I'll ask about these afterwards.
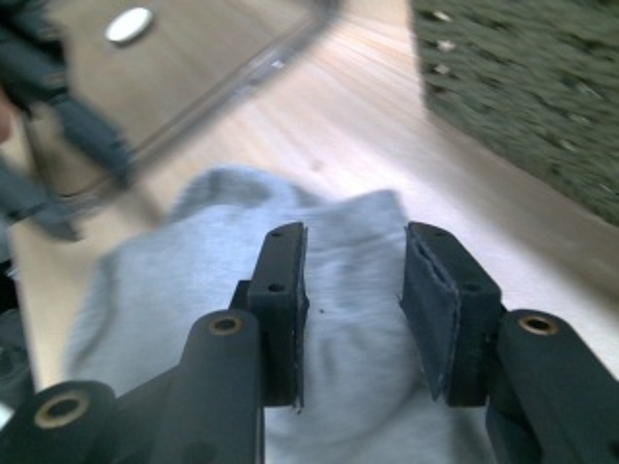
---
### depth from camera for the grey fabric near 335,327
132 mm

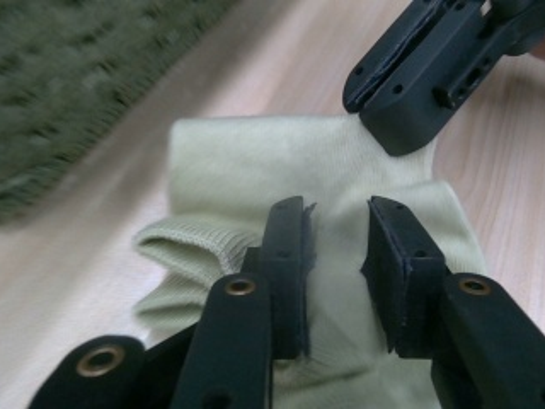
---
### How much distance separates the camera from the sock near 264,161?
96 mm

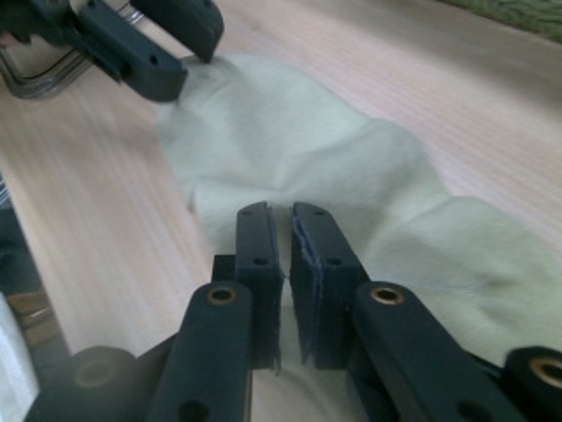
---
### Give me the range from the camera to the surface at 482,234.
116 mm

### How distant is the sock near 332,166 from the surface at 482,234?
47 mm

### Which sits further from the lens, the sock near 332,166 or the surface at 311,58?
The surface at 311,58

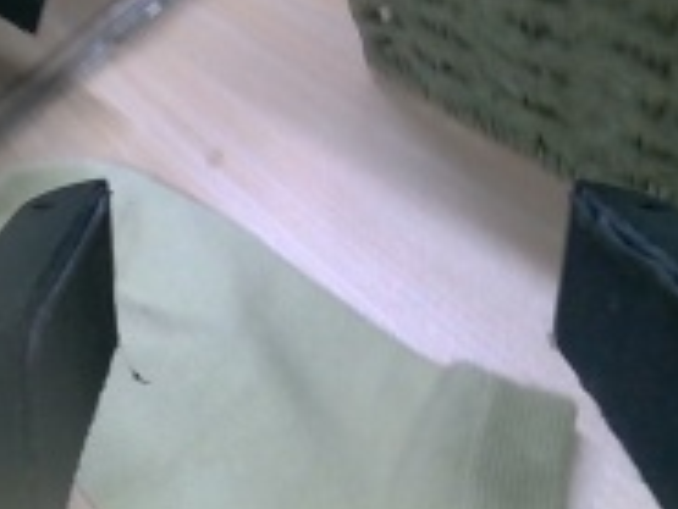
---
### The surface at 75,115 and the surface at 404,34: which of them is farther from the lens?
The surface at 75,115

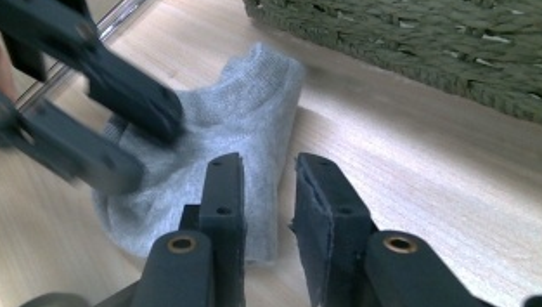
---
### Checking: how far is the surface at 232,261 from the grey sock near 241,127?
77 mm

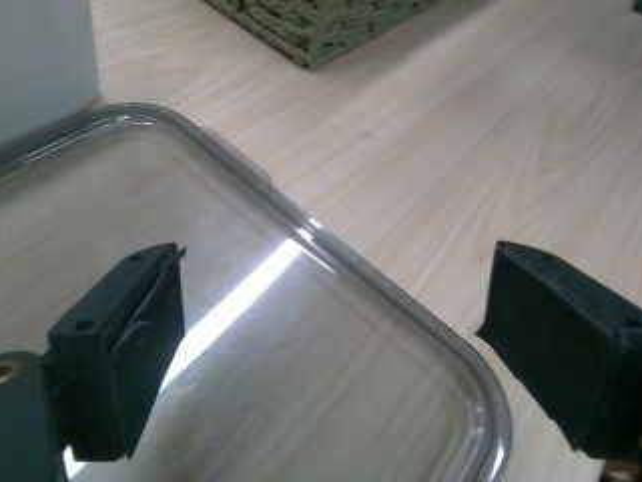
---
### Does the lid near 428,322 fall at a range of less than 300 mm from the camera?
Yep

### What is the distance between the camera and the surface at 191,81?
215 mm

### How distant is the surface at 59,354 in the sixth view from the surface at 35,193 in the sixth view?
120 mm

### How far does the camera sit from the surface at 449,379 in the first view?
75 mm

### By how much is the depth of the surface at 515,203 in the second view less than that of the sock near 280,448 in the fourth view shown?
31 mm

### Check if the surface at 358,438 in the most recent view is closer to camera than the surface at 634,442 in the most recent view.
Nope

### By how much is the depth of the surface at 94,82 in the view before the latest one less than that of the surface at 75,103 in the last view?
47 mm

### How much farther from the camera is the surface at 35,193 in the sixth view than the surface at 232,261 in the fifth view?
88 mm

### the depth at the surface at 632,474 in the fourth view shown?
159 mm

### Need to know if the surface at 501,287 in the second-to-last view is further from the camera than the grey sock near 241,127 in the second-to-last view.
Nope

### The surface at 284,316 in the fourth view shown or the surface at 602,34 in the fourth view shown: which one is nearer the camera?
The surface at 602,34 in the fourth view shown

